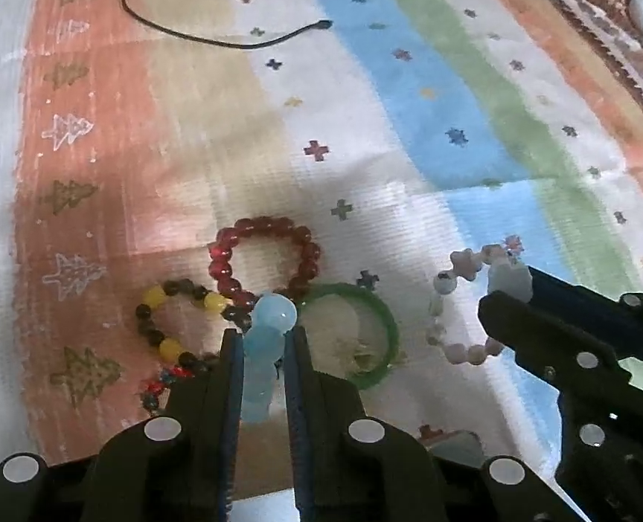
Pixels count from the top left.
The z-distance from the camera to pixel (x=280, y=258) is 30.3 centimetres.
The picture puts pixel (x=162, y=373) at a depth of 24.6 centimetres.
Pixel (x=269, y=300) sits 13.0 centimetres from the camera.
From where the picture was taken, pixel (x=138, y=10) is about 38.6 centimetres away.
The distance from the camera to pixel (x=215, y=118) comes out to 34.5 centimetres.
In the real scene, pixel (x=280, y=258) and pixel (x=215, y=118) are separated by 13.2 centimetres, point to point.
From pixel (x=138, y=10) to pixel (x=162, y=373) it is 36.1 centimetres.
